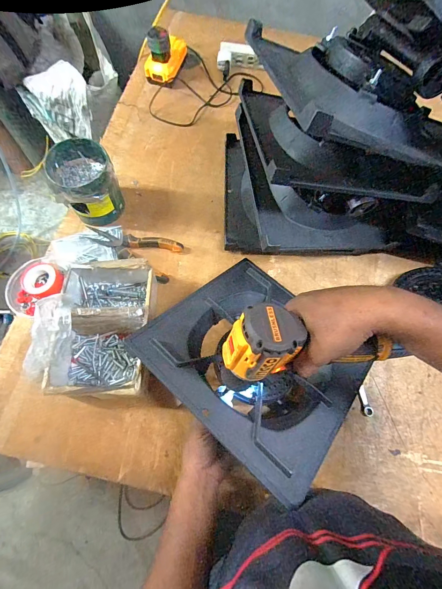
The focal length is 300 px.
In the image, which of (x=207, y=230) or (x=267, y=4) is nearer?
(x=207, y=230)

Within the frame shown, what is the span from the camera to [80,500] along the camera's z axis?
3.793ft

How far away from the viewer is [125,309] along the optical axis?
1.592ft

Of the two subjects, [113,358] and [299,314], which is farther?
[113,358]

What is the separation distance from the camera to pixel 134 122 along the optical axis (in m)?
0.737

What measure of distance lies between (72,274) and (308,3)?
3.186 feet

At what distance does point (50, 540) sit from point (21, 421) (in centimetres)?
98.4

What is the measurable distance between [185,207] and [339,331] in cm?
48.9

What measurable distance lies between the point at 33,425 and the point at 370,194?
2.212 feet

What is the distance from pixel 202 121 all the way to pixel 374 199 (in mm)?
479

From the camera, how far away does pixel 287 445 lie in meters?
0.384

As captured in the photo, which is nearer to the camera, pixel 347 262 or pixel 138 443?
pixel 138 443

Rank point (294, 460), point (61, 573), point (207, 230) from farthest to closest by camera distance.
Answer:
point (61, 573) → point (207, 230) → point (294, 460)

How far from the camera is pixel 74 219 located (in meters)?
0.641

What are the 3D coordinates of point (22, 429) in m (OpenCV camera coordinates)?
(-0.330, 0.224, 0.498)

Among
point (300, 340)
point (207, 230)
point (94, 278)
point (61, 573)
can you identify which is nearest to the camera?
point (300, 340)

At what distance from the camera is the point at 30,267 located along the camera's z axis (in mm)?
566

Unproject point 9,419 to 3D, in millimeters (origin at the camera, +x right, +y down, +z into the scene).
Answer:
(-354, 209, 501)

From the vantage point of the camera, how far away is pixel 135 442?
498 mm

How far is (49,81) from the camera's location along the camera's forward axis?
865mm

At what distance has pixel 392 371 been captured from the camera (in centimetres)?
55.7

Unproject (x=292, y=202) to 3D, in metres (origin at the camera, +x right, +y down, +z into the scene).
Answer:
(0.130, -0.166, 0.539)

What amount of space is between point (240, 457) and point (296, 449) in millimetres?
77
